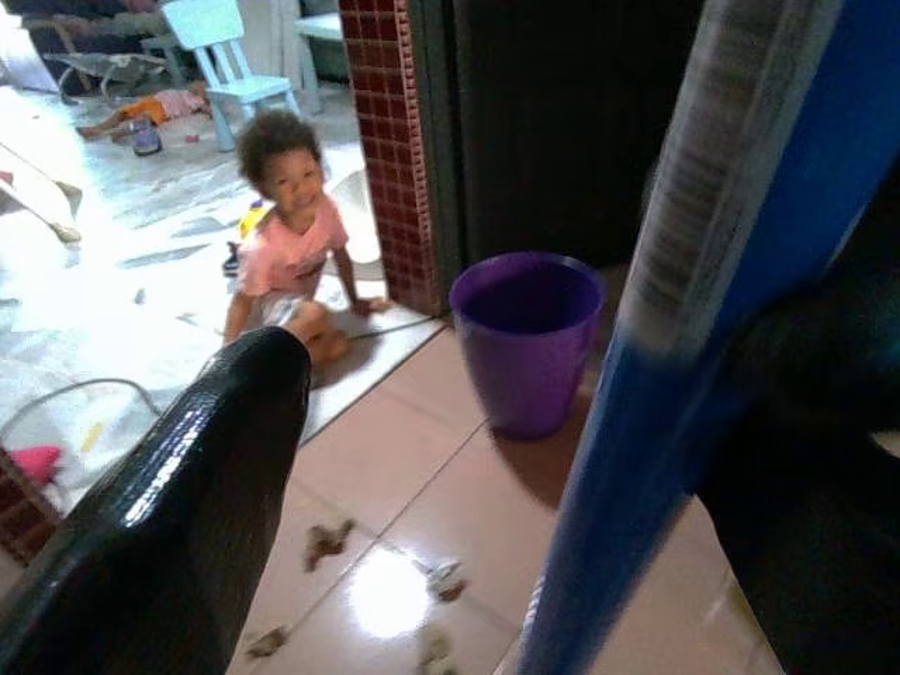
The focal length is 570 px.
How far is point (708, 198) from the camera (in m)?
0.061
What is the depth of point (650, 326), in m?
0.073
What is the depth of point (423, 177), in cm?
118.8
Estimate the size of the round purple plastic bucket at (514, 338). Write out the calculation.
Actual span ≈ 33.0 cm
Edges: (489, 422), (540, 253)
Span in pixels = √((540 - 489)² + (422 - 253)²) = 177 px
